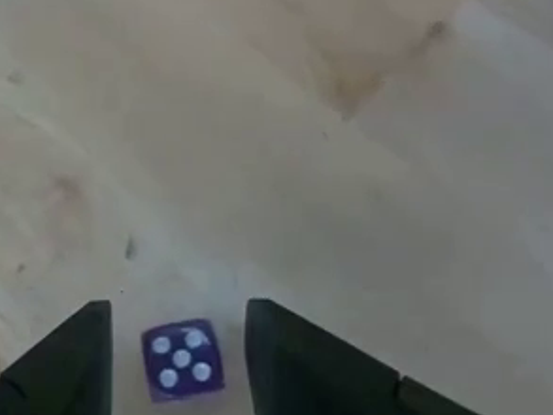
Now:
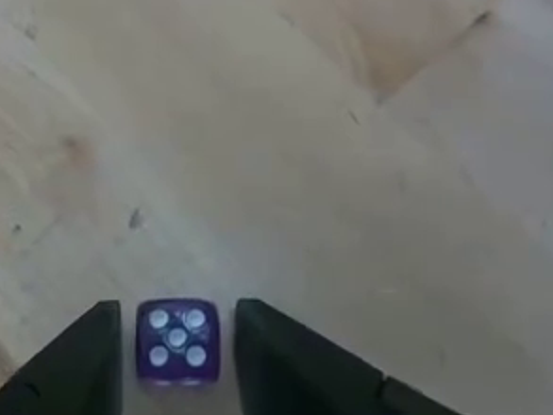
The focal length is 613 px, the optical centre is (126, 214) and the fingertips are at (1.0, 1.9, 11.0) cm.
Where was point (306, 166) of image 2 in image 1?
[285, 186]
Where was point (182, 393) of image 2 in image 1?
[192, 408]
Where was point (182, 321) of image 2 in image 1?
[185, 342]
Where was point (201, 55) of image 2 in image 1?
[176, 88]
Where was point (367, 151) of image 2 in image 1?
[340, 167]
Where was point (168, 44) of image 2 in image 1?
[145, 80]
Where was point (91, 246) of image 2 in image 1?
[92, 278]
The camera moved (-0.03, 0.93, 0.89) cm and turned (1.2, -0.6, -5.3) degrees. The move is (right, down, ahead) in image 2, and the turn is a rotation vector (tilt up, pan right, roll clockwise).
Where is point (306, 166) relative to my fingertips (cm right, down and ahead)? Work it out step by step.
In image 1: (285, 186)
Lens distortion: small
With the camera's turn undone = (285, 186) rotated by (-1.2, 0.6, 5.3) degrees = (293, 214)
Parallax in y = 214 - 166 = 48 px
Pixels from centre = 214 - 214 = 0 px
Depth = (focal length * move down - pixels from centre * move ahead) / parallax = (613 * 0.93 - 0 * 0.89) / 48 = (570.09 - 0) / 48 = 570.09 / 48 = 11.9 cm
Right of the camera = (x - centre x) * depth / focal length = (306 - 126) * 11.9 / 613 = 3.5 cm
Down from the camera = (y - centre y) * depth / focal length = (166 - 214) * 11.9 / 613 = -0.9 cm
Offset = (right, down, depth) - fingertips = (3.5, -0.9, 11.9) - (1.0, 1.9, 11.0) = (2.5, -2.8, 0.9) cm
Between the fingers? no
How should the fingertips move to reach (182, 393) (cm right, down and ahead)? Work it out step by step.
In image 1: (192, 408)
Lens distortion: small
With the camera's turn undone = (192, 408) rotated by (-1.2, 0.6, 5.3) degrees = (180, 428)
Parallax in y = 428 - 393 = 35 px
Pixels from centre = 428 - 214 = 214 px
Depth = (focal length * move down - pixels from centre * move ahead) / parallax = (613 * 0.93 - 214 * 0.89) / 35 = (570.09 - 190.46) / 35 = 379.63 / 35 = 10.8 cm
Right of the camera = (x - centre x) * depth / focal length = (182 - 126) * 10.8 / 613 = 1.0 cm
Down from the camera = (y - centre y) * depth / focal length = (393 - 214) * 10.8 / 613 = 3.2 cm
Offset = (right, down, depth) - fingertips = (1.0, 3.2, 10.8) - (1.0, 1.9, 11.0) = (0.0, 1.3, -0.2) cm
Between the fingers? maybe
